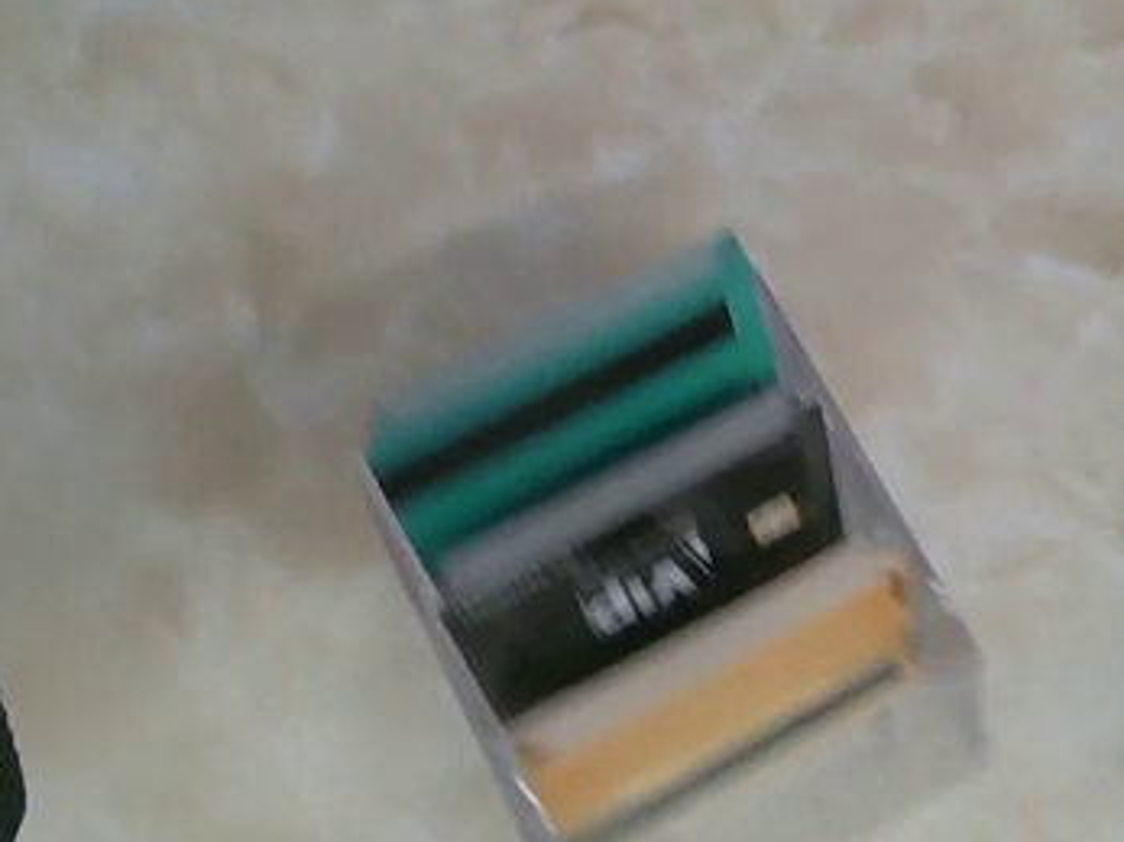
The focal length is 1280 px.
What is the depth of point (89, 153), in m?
0.393
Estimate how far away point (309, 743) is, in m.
0.313
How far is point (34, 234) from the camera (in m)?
0.381
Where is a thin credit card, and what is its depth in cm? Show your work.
Location: (720, 535)
Edge pixels: (473, 672), (829, 466)
Apparent size = sqrt((829 - 473)**2 + (672 - 466)**2) = 411 px
Real size ~ 9.1 cm
Distance from the camera = focal length * real size / apparent size = 1280 * 9.1 / 411 = 28.3 cm
